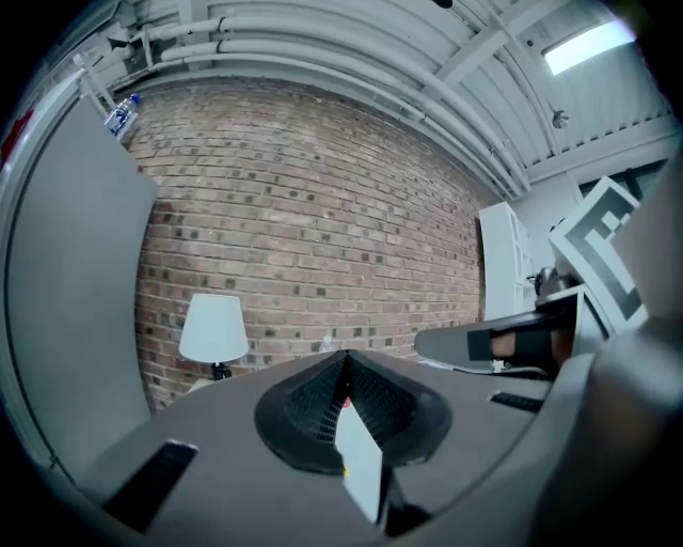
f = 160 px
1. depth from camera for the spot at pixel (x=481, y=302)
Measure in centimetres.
111.4
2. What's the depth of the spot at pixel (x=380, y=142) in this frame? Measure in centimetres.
88.4
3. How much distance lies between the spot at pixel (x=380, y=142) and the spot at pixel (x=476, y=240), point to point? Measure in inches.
44.2
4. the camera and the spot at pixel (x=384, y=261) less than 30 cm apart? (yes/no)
No.
